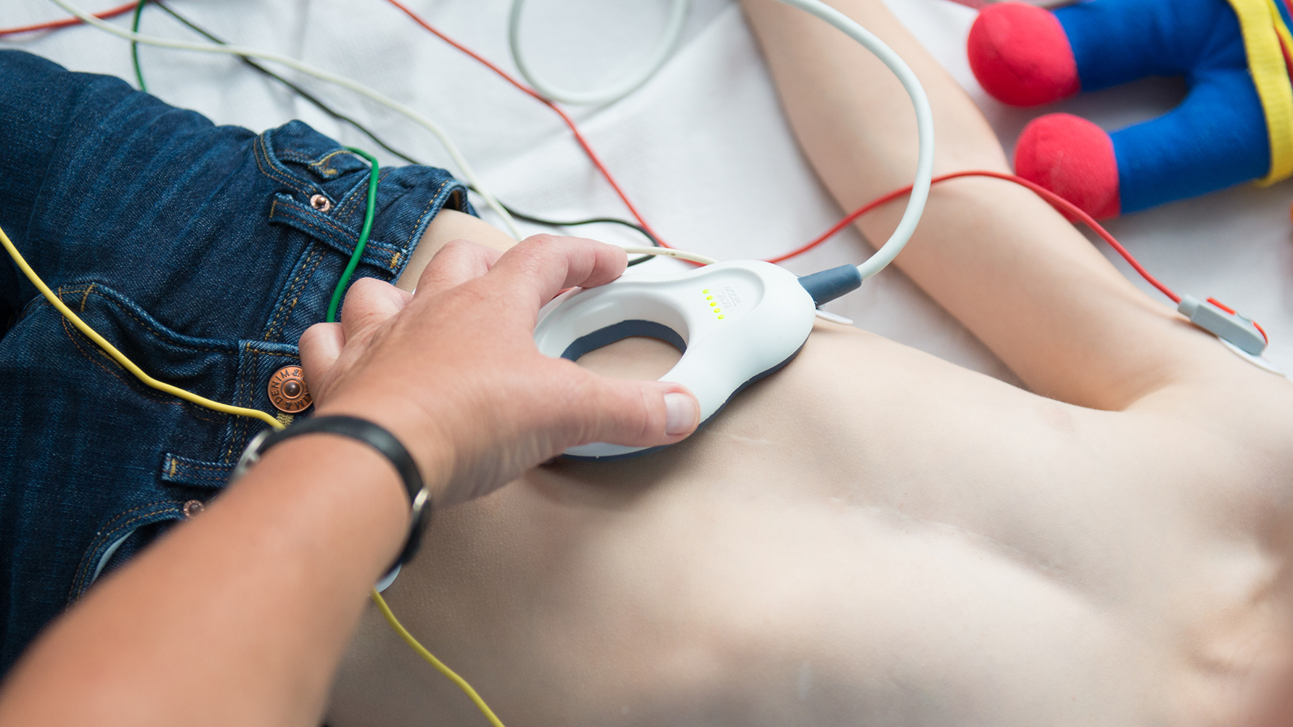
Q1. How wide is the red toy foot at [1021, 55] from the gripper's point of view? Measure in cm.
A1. around 4.7 cm

